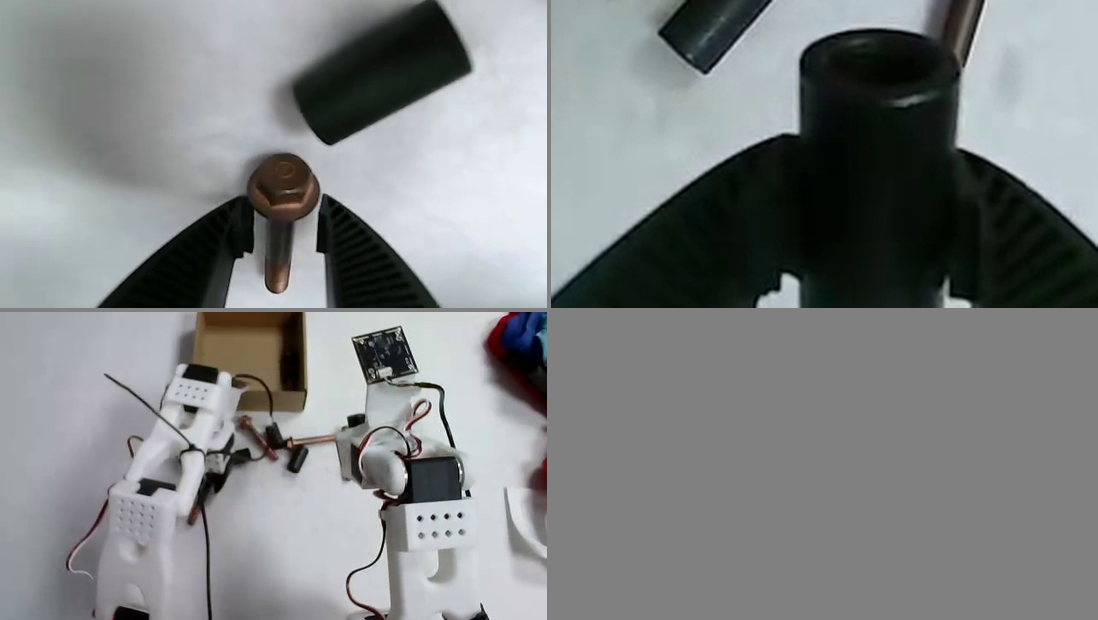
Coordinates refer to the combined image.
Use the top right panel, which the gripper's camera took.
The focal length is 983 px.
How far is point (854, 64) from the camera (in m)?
0.124
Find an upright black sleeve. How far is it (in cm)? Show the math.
Position in the image: (876, 188)
Edge pixels: (795, 188), (960, 196)
Apparent size = sqrt((960 - 795)**2 + (196 - 188)**2) = 165 px
True size ~ 2.1 cm
Depth = focal length * true size / apparent size = 983 * 2.1 / 165 = 12.5 cm
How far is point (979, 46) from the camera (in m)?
0.277
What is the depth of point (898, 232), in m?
0.121
